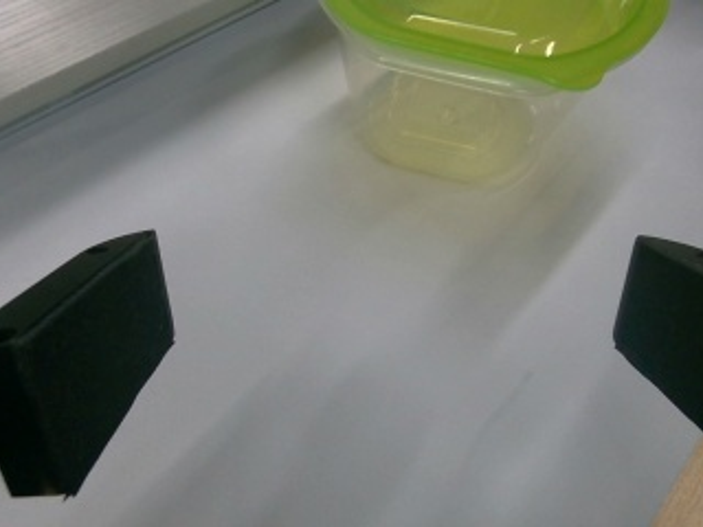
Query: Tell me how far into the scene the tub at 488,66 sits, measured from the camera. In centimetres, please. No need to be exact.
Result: Roughly 12 cm
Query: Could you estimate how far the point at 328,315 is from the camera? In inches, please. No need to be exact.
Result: Roughly 6 in
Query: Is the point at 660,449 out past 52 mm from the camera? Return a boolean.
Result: True
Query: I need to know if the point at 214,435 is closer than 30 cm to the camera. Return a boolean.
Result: True
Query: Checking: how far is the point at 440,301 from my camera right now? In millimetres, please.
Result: Roughly 149 mm
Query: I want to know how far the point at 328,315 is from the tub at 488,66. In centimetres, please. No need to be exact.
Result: Roughly 8 cm
